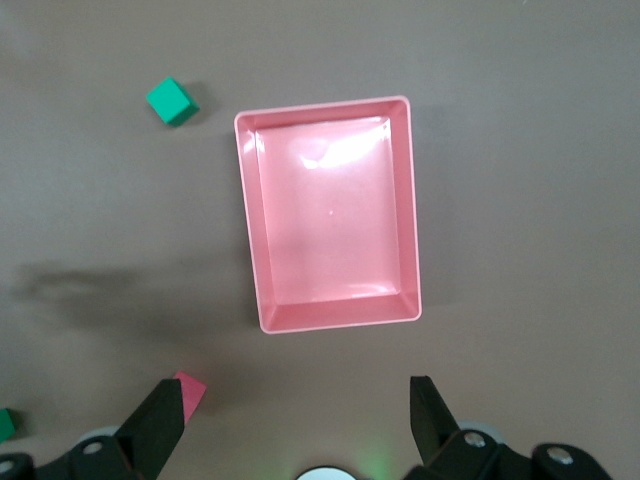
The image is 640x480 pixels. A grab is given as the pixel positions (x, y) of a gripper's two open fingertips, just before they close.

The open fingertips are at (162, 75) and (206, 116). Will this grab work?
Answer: Yes

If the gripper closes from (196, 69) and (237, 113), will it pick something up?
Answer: No

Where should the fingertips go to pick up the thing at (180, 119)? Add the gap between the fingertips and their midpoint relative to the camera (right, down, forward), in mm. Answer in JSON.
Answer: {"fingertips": [[152, 114], [198, 90]], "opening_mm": 81, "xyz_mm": [-228, -216, 598]}

